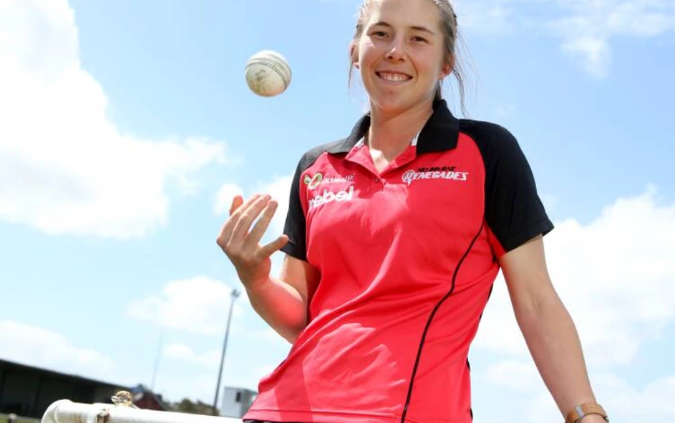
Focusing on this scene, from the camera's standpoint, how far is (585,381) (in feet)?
7.09

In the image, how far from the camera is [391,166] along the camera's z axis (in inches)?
94.9

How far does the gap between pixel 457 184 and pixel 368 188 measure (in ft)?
0.89

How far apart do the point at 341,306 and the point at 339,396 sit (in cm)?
26

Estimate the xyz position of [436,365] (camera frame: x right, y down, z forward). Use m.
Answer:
(0.24, 0.38, 2.11)

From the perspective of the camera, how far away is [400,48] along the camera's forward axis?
245cm

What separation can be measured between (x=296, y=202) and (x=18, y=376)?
169 ft

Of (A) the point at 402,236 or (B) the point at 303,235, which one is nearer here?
(A) the point at 402,236

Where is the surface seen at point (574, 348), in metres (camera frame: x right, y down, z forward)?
(0.61, 0.35, 2.18)

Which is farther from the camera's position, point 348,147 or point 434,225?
point 348,147

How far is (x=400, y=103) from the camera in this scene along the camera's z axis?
8.23 feet

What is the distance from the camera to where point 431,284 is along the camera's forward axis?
218cm

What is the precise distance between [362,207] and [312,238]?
220 millimetres

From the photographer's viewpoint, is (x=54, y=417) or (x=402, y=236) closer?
(x=402, y=236)

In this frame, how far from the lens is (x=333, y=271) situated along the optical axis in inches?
93.3

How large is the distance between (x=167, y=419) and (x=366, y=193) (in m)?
1.06

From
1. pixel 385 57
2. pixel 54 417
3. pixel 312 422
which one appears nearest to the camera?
pixel 312 422

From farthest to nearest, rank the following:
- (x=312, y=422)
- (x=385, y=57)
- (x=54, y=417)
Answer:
(x=54, y=417) → (x=385, y=57) → (x=312, y=422)

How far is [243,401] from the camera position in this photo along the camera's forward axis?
6224 centimetres

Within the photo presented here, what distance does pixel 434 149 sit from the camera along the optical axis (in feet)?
7.82

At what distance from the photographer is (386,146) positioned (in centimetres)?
258

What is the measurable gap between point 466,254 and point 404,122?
53cm

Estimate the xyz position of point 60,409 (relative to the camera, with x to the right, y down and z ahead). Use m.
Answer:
(-1.02, 0.73, 3.17)
